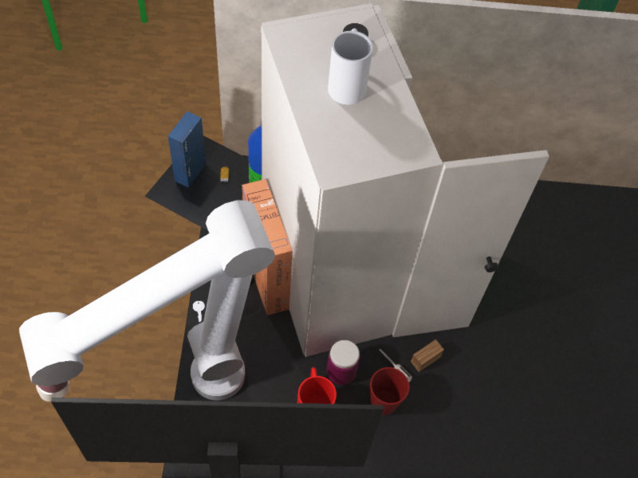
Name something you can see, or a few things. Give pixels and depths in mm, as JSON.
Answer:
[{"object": "block", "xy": [427, 355], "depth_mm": 1998}, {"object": "jar", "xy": [343, 362], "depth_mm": 1907}]

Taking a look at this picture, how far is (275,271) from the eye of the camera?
6.228 ft

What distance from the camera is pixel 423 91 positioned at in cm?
239.3

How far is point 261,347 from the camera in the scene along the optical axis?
203.4cm

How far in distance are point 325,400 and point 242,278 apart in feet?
1.73

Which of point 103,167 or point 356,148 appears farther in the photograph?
point 103,167

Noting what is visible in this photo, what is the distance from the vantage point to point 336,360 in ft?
6.26

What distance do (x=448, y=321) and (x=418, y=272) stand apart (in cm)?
29.7

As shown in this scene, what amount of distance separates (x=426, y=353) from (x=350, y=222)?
56.9 centimetres

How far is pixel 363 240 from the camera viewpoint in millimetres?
1620

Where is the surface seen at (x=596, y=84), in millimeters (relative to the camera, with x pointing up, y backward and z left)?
(411, -2324, -735)

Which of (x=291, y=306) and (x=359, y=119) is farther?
(x=291, y=306)

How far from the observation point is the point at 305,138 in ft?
4.87

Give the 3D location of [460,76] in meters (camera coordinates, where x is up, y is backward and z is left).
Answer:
(0.434, -2.331, -0.376)

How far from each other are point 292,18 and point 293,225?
0.41 meters

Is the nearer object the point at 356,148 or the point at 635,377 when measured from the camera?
the point at 356,148

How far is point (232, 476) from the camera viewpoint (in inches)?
68.59

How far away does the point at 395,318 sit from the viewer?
199.0cm
